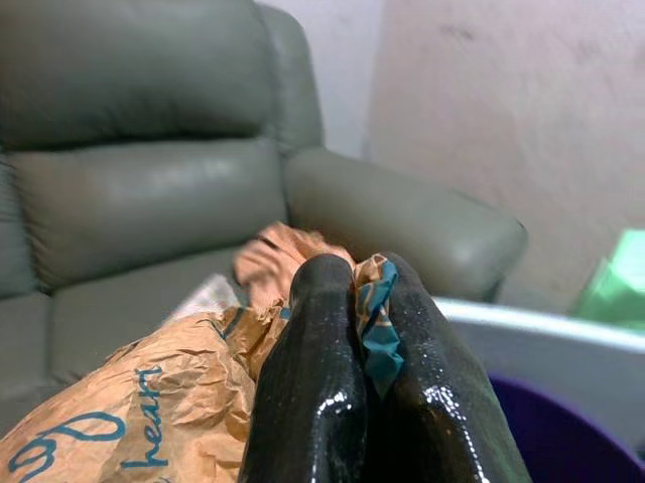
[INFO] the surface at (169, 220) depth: 0.85m
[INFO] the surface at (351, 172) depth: 0.94m
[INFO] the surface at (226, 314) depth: 0.13m
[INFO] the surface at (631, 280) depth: 0.60m
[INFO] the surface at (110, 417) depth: 0.09m
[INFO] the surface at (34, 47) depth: 0.79m
